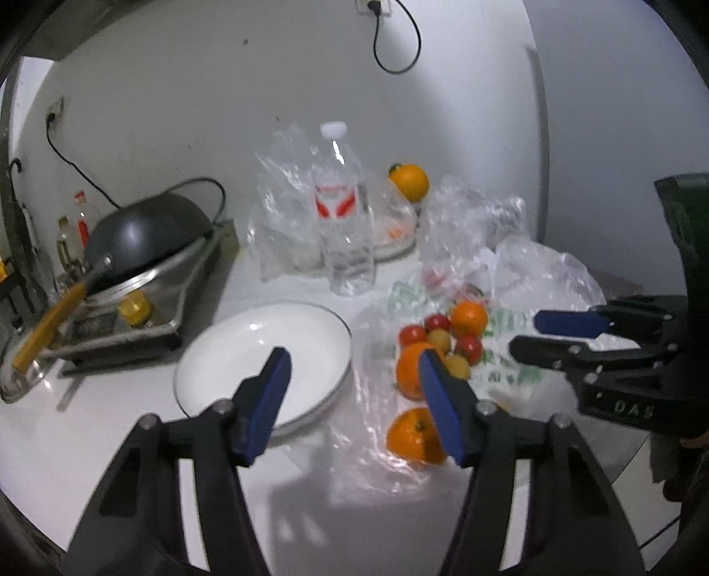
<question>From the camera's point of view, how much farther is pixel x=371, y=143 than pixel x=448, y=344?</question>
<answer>36.3 cm.</answer>
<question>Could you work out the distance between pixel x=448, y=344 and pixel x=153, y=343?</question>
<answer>33.2 cm.</answer>
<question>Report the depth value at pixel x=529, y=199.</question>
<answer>75.3 cm.</answer>
